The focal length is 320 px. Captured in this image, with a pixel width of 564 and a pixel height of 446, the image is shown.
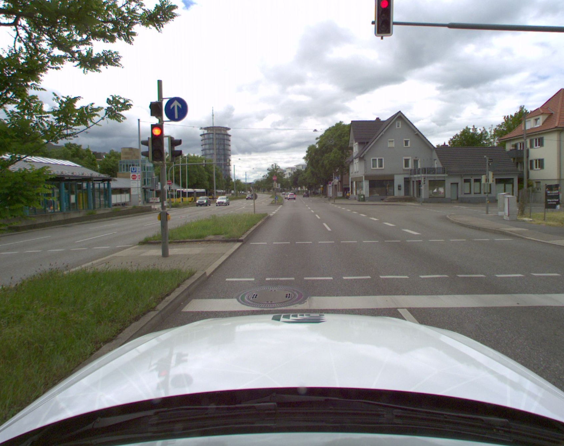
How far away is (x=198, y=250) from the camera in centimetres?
864

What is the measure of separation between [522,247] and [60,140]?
10.3 m

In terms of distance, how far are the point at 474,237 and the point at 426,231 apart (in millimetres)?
2075

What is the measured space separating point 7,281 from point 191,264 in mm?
3285

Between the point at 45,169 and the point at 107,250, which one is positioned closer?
the point at 45,169

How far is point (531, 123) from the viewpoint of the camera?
42.2 metres

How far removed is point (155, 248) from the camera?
373 inches

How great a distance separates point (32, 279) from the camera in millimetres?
5514

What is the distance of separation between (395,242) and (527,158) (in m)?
39.1

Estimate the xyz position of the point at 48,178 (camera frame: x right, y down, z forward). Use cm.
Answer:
(-262, -50, 370)

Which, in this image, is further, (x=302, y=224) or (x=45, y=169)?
(x=302, y=224)

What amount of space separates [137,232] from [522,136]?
5043 cm

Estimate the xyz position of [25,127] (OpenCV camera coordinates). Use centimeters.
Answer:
(-300, -112, 380)

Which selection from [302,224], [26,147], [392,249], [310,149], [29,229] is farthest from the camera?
[310,149]

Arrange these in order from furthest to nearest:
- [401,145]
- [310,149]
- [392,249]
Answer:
[310,149], [401,145], [392,249]

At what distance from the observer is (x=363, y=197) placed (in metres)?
43.1

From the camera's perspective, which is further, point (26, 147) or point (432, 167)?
point (432, 167)

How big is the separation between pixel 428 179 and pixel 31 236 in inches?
1494

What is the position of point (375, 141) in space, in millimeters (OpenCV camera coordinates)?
(12568, -10771, 41732)

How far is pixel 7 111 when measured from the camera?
344cm

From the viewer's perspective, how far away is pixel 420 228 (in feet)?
42.6

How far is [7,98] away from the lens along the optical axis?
3.70 m

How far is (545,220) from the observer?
13335 mm
